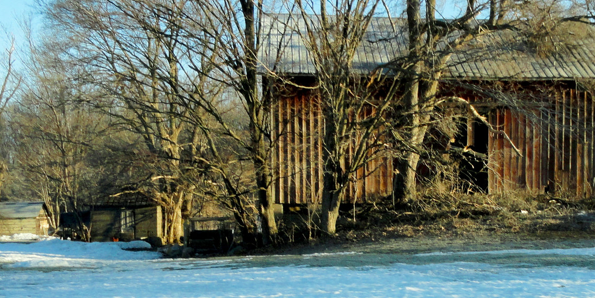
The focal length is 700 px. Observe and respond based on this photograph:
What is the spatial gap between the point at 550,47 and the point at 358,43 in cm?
595

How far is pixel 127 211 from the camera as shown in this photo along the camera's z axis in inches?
1387

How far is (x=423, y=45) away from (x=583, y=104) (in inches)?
372

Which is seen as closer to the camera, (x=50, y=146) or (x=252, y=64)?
(x=252, y=64)

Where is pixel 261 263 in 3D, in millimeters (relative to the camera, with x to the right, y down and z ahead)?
(-667, 2173, 13540)

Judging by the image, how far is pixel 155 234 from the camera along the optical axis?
3428 centimetres

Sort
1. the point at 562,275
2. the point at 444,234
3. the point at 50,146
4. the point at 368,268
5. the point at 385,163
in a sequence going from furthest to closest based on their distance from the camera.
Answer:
1. the point at 50,146
2. the point at 385,163
3. the point at 444,234
4. the point at 368,268
5. the point at 562,275

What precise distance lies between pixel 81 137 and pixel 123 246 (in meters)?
7.69

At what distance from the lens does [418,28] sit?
752 inches

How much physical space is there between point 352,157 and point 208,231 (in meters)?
7.23

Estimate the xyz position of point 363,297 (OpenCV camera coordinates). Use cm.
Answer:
(79, 176, 830)

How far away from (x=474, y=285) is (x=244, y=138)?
13.1m

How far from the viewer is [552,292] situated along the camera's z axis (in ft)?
26.9

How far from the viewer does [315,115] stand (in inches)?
904

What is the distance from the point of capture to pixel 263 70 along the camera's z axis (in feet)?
60.2

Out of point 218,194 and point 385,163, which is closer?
point 218,194

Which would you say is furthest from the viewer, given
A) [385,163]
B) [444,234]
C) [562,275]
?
[385,163]

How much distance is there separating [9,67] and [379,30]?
2613 cm

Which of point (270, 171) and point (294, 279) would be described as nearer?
point (294, 279)

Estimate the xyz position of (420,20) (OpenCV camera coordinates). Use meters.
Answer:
(3.44, -3.60, 19.37)

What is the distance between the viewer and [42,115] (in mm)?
40264

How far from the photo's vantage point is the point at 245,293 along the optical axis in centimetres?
888

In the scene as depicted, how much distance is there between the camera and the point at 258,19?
18682 mm
